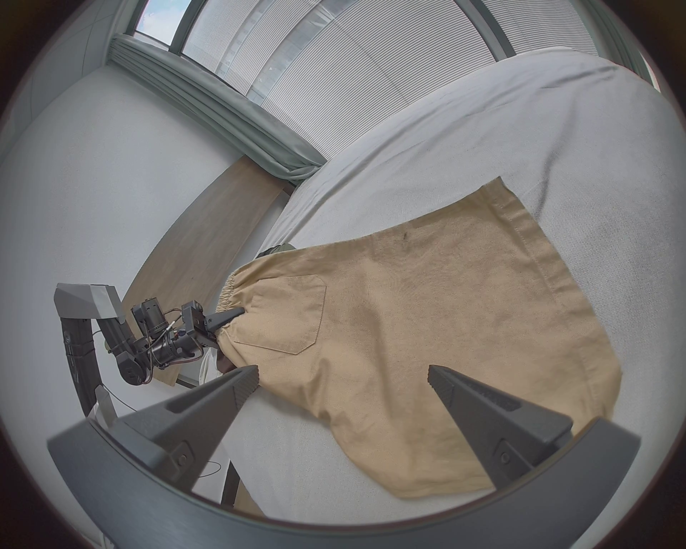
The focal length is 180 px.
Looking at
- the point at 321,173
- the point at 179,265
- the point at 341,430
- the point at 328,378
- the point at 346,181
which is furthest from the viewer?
the point at 321,173

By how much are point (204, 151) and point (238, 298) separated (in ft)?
4.305

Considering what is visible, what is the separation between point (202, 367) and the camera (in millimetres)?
648

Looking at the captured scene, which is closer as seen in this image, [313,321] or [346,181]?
[313,321]

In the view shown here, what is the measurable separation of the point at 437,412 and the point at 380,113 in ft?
4.324

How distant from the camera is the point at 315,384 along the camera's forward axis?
0.590ft

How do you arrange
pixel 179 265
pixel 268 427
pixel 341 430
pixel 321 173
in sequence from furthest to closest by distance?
1. pixel 321 173
2. pixel 179 265
3. pixel 268 427
4. pixel 341 430

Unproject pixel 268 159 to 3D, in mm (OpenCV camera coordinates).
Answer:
(-501, -780, 1079)

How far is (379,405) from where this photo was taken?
0.461ft

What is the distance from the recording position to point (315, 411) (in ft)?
0.542

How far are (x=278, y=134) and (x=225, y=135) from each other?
0.391 m

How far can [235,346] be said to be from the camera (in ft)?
0.792

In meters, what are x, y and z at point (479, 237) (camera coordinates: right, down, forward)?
(0.140, -0.038, 0.161)

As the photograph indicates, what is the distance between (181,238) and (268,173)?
0.764 meters

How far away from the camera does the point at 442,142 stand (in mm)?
305

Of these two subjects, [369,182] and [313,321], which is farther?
[369,182]

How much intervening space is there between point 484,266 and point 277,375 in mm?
253

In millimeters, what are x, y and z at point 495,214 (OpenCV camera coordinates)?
(160, -62, 154)

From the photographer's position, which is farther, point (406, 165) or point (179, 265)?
point (179, 265)

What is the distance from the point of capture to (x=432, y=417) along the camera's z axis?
4.32 inches

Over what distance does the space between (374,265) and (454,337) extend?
132 millimetres

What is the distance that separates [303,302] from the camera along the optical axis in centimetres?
27.4

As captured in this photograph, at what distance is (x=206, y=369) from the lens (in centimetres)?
62.7
